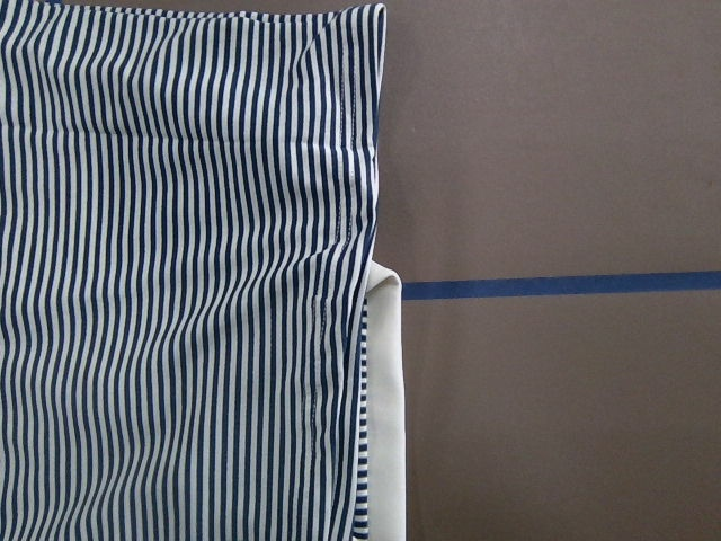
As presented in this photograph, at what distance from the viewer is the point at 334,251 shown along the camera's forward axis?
10.76 inches

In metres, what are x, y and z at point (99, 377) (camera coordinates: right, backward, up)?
(-0.143, -0.284, -0.059)

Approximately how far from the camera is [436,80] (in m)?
0.288

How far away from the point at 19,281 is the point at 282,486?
183mm

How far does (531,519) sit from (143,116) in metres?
0.303

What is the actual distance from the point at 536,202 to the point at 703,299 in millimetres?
103

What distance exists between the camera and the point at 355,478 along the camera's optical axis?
27.5 cm

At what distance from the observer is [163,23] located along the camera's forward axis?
11.31 inches

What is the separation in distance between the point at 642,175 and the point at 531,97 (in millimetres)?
73

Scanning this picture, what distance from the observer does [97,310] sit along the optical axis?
11.39 inches

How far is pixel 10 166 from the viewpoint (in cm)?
28.9

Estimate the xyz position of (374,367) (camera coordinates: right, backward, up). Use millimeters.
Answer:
(7, -276, -53)

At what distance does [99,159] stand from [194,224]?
66 millimetres

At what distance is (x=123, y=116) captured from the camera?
0.287 metres

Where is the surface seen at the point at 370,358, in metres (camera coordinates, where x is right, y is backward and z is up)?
(0.004, -0.276, -0.048)

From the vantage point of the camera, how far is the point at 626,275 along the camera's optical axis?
0.922 ft

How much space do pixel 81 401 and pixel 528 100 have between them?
0.294 metres

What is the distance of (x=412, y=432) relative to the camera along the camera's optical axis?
28.4 cm
